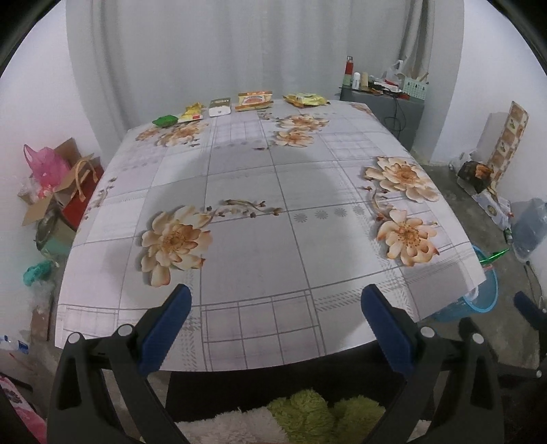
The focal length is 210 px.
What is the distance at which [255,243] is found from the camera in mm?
218

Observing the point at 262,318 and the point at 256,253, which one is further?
the point at 256,253

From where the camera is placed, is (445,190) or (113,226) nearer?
(113,226)

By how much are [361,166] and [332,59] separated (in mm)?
967

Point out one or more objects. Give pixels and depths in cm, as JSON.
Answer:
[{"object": "table", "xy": [274, 190], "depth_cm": 26.9}]

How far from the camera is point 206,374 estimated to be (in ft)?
0.488

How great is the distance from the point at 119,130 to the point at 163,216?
1.229 meters

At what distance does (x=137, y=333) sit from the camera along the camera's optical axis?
63mm

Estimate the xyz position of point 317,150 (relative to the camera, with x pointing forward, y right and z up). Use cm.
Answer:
(33.1, 7.3, 13.3)

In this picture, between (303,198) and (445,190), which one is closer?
(303,198)

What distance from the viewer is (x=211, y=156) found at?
13.18 inches

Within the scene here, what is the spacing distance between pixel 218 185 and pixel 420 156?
1.531 meters

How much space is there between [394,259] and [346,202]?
95 mm

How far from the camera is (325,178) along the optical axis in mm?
283

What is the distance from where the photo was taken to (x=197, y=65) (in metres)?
0.776

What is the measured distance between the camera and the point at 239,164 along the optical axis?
1.022 ft

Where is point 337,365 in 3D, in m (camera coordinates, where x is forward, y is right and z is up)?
(0.156, 0.058, -0.123)

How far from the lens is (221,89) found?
3.005ft
